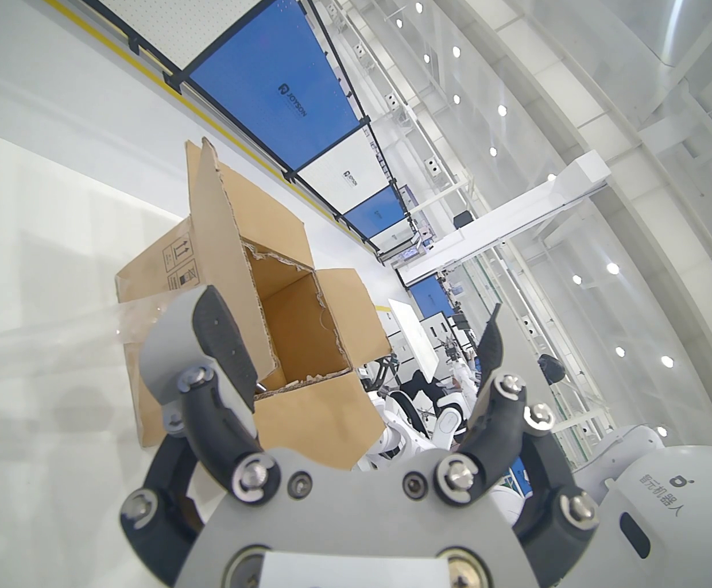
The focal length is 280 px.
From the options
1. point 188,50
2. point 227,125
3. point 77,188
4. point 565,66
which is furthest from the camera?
point 565,66

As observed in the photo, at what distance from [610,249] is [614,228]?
45.3cm

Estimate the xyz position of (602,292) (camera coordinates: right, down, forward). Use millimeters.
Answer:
(5205, -33, 5528)

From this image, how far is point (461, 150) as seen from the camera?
21.975ft

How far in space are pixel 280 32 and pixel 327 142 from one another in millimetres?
1145

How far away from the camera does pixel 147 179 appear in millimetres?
1336

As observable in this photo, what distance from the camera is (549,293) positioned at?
21.269 feet

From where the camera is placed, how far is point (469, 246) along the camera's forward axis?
5802 millimetres

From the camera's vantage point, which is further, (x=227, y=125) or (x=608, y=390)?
(x=608, y=390)

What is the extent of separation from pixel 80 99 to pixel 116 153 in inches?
11.25

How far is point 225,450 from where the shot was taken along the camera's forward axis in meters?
0.068

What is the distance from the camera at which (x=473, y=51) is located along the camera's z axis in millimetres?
5304

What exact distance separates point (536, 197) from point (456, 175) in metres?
2.181

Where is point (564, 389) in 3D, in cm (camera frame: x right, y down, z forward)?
(492.0, 226.4, 625.4)

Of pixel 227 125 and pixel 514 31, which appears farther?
pixel 514 31

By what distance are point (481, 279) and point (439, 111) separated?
4.480 meters

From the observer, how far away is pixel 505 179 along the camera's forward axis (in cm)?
629.0

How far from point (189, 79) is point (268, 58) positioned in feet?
1.992

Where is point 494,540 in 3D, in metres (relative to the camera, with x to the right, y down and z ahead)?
(0.027, 0.049, 0.051)

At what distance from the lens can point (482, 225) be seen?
5.695 metres

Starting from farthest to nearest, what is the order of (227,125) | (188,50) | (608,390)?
(608,390)
(227,125)
(188,50)

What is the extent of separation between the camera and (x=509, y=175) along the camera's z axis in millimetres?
6174
